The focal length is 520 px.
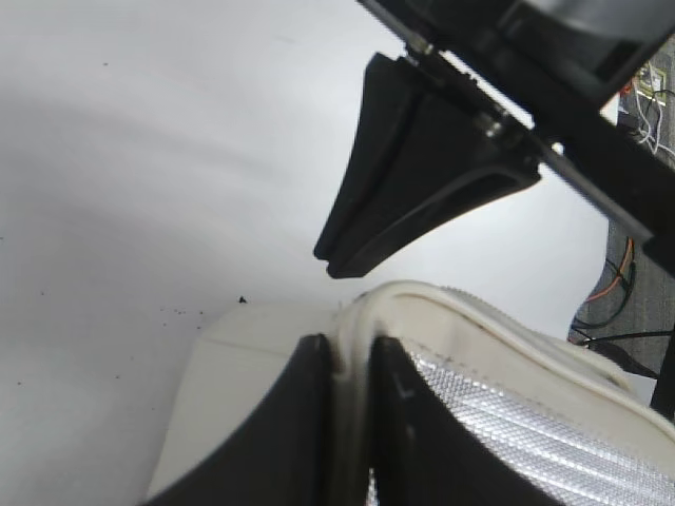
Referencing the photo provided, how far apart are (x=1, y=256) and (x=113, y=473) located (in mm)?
104

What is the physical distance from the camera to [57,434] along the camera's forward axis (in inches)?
8.61

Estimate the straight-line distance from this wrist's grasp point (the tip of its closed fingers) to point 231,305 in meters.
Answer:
0.14

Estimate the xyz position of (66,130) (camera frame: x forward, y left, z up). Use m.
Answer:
(0.241, 0.125, 0.049)

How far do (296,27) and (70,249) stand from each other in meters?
0.17

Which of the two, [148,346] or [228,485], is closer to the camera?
[228,485]

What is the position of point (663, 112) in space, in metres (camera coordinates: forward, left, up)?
(1.518, -0.946, 0.358)

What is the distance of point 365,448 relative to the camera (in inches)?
3.83

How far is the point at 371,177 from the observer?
0.16 m

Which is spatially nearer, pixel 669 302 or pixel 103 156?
pixel 103 156

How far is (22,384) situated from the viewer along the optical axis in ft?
0.71

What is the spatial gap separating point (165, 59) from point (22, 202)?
9.6 cm

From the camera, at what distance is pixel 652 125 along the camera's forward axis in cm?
148.9

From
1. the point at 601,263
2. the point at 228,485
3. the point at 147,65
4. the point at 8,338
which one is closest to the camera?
the point at 228,485

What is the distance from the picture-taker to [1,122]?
23.1cm

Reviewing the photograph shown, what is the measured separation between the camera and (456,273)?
1.004 feet

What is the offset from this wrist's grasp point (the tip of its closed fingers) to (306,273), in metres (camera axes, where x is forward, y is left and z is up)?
(0.151, 0.019, 0.015)

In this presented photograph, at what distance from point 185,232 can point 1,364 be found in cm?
9.2

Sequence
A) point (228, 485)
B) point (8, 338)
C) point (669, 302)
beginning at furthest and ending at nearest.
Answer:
point (669, 302), point (8, 338), point (228, 485)

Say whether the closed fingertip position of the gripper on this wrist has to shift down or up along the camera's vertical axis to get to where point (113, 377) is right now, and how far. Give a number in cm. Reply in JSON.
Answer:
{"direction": "down", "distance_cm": 2.7}

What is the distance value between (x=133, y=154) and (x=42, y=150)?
0.04m

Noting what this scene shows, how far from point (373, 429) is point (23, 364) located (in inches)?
7.18

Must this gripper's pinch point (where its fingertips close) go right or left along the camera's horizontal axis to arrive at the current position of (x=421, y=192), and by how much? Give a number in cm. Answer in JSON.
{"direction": "right", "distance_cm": 2.1}

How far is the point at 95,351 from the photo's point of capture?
229 millimetres

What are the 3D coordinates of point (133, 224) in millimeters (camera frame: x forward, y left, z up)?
(244, 96, 5)

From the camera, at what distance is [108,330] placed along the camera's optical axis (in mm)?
232
